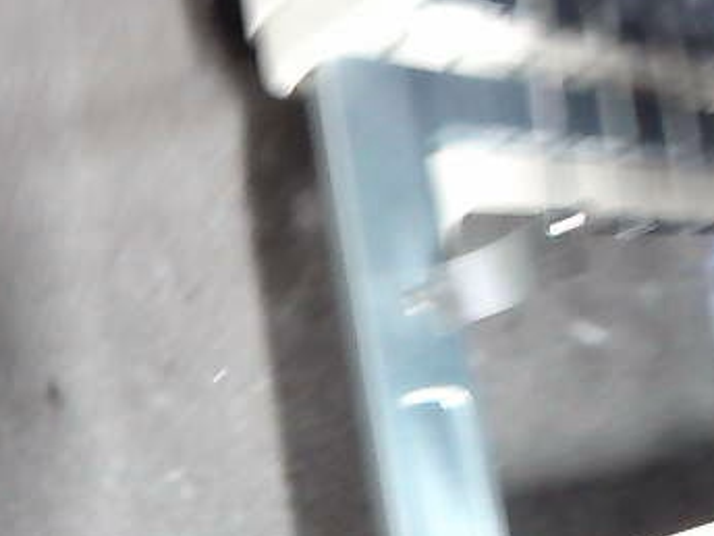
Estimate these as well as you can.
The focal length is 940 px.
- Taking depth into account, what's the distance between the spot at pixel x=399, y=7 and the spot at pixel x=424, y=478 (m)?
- 0.098 m
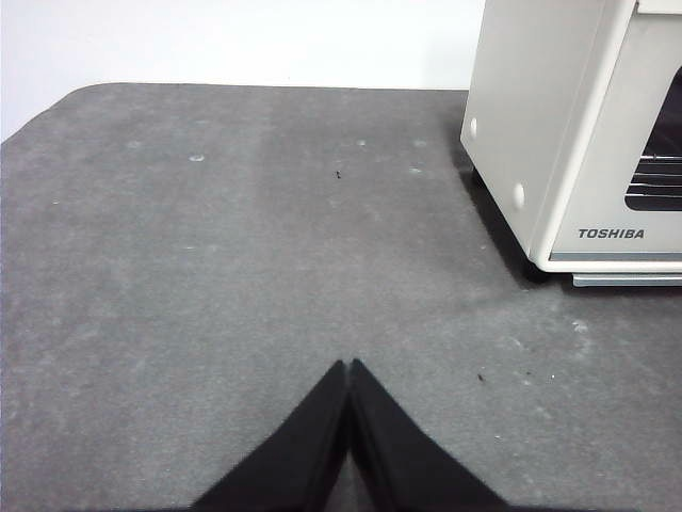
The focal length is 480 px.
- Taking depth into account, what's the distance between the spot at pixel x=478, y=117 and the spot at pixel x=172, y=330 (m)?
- 0.296 m
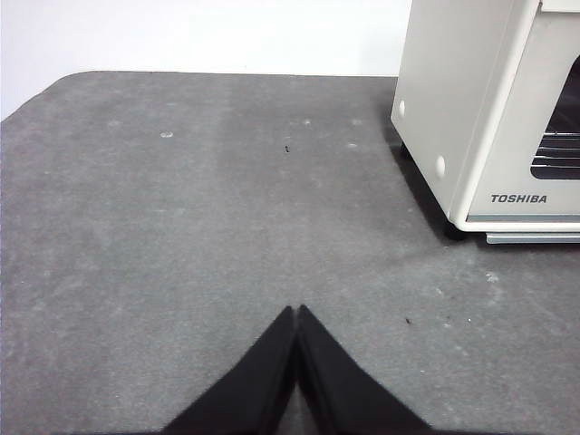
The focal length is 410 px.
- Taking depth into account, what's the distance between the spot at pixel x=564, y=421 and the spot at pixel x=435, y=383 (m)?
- 0.067 m
